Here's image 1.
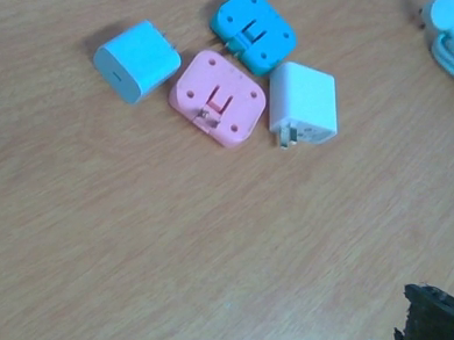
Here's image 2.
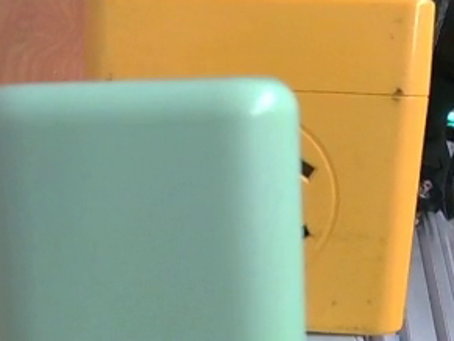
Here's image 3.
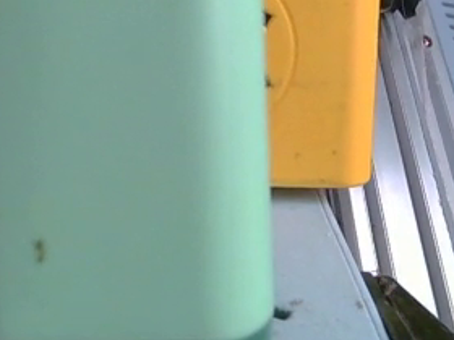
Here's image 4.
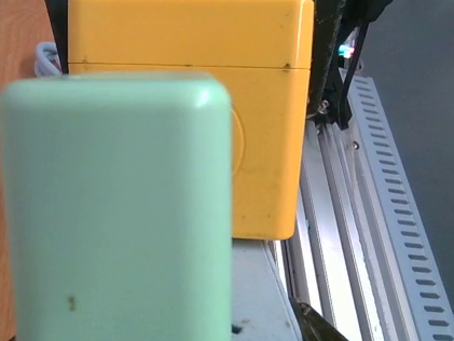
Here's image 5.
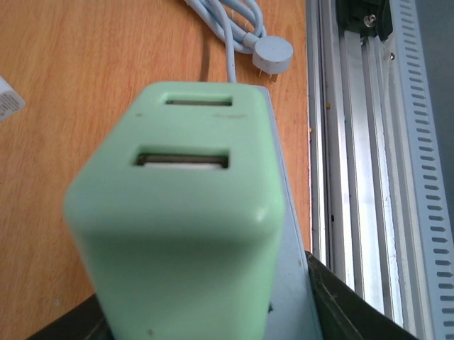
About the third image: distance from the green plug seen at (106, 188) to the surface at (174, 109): 1.0 centimeters
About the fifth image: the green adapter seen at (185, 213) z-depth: 3.6 centimeters
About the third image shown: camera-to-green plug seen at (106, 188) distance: 6.1 centimeters
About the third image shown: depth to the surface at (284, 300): 8.6 centimeters
